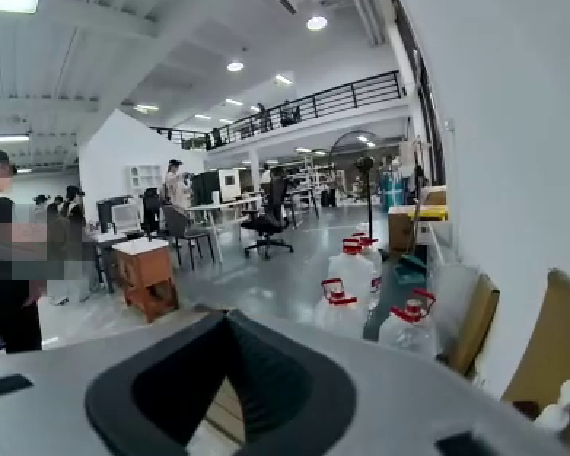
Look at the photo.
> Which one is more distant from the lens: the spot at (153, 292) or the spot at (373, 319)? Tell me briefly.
Looks like the spot at (153, 292).
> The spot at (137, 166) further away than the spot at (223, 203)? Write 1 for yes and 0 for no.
1
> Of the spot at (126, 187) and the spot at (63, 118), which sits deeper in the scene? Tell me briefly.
The spot at (126, 187) is further.
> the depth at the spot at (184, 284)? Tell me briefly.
About 227cm.
